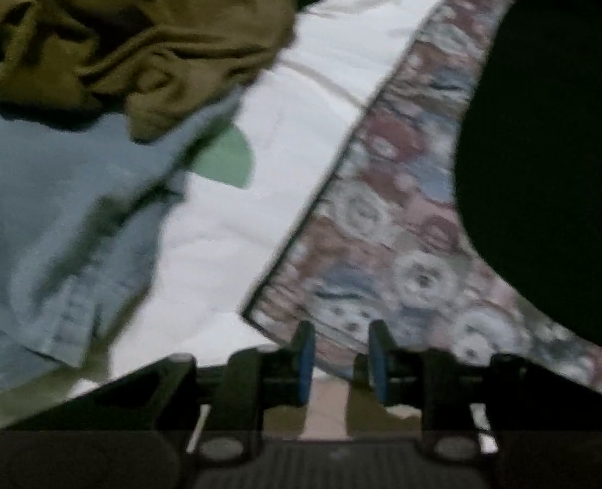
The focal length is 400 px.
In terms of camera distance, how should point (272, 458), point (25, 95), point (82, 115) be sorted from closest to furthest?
point (272, 458) < point (25, 95) < point (82, 115)

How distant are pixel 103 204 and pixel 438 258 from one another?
18.6 cm

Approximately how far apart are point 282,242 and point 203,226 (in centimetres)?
4.7

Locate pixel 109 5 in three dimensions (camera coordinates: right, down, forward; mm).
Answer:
(-129, -151, 203)

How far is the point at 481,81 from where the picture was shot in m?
0.26

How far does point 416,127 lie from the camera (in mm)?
244

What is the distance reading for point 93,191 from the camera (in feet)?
0.64

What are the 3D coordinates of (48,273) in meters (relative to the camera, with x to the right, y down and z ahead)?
(-0.132, 0.016, 0.178)

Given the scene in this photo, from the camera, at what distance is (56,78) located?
198 millimetres

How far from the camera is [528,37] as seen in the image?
0.27m

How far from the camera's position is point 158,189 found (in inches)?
8.66

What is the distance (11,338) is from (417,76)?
304 mm

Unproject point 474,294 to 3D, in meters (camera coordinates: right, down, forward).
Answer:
(0.096, 0.028, 0.205)

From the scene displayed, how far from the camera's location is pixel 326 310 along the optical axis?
0.21 meters

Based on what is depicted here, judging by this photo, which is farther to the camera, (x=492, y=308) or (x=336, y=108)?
(x=336, y=108)

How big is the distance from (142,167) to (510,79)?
0.27 metres

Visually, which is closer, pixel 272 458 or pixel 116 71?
pixel 272 458

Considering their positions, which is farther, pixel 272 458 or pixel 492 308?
pixel 492 308

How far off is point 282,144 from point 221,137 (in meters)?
0.04

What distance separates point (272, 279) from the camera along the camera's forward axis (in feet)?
0.69

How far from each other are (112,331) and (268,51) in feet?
0.68

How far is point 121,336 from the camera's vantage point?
205mm

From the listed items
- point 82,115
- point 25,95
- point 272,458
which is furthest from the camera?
point 82,115
